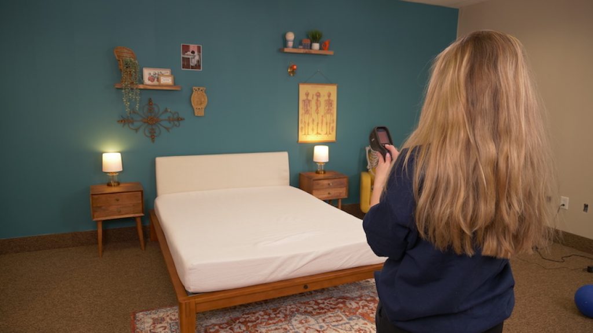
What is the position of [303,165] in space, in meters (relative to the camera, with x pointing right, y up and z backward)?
(0.08, 0.01, -4.77)

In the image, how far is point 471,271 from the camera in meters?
1.05

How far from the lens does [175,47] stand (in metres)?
3.96

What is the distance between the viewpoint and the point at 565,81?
4.07 meters

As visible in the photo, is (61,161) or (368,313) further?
(61,161)

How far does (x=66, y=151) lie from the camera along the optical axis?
3748 mm

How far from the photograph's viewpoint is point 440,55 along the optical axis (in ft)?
3.47

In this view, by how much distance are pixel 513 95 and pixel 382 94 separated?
422 centimetres

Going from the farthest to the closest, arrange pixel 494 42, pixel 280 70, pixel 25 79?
pixel 280 70 > pixel 25 79 > pixel 494 42

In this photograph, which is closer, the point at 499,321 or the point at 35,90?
the point at 499,321

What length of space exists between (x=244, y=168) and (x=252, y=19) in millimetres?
1555

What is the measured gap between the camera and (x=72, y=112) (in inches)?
146

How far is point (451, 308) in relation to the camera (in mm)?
1069

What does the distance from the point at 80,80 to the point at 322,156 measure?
2.48 metres

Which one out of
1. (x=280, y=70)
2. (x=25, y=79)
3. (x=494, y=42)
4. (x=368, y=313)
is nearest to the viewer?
(x=494, y=42)

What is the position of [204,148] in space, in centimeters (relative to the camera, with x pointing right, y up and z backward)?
(-97, 19, -425)

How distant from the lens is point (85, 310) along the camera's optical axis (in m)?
2.71

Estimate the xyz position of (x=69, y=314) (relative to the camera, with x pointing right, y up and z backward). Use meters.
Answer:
(-1.49, -0.97, -2.67)

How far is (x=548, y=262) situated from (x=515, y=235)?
129 inches

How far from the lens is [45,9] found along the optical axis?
3.51 metres

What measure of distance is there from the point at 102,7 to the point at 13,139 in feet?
4.64

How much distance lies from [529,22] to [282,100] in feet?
9.16

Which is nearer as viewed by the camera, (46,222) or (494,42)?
(494,42)
